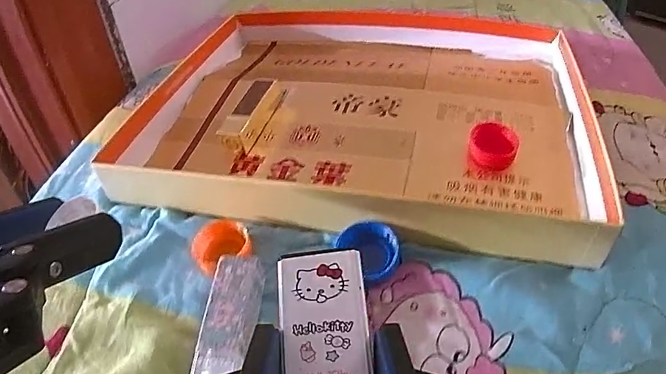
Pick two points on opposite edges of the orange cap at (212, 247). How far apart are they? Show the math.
True size ~ 3.2 cm
Endpoints: (193, 260), (244, 229)
Size in pixels = sqrt((244 - 193)**2 + (260 - 229)**2) = 60 px
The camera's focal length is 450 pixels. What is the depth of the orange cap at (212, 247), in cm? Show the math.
Distance = focal length * true size / size in pixels = 450 * 3.2 / 60 = 24.0 cm
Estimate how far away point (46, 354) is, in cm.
19.9
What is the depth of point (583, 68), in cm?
34.5
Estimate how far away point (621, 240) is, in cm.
21.4
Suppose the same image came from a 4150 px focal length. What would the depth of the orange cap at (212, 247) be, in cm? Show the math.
Distance = focal length * true size / size in pixels = 4150 * 3.2 / 60 = 221.3 cm
